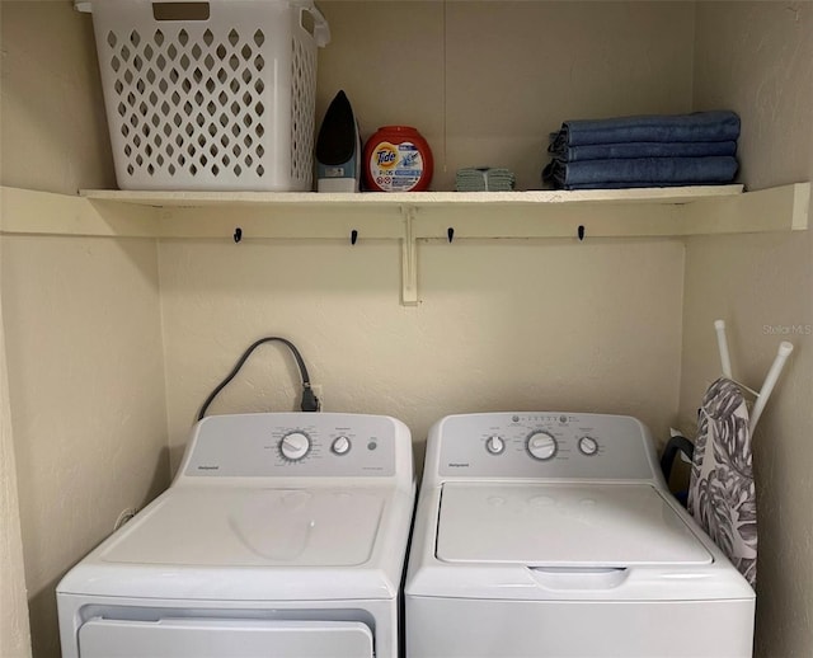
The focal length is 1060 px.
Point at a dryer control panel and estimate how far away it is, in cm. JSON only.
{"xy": [297, 446], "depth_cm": 305.7}
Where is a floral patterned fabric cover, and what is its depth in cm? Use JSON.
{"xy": [724, 475], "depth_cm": 267.4}
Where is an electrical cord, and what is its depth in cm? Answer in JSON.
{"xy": [300, 362], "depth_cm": 332.9}
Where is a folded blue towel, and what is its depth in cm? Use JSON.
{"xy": [642, 172], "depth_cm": 288.1}
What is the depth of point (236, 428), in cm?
312.3
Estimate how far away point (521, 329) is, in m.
3.332
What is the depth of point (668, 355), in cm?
331.2
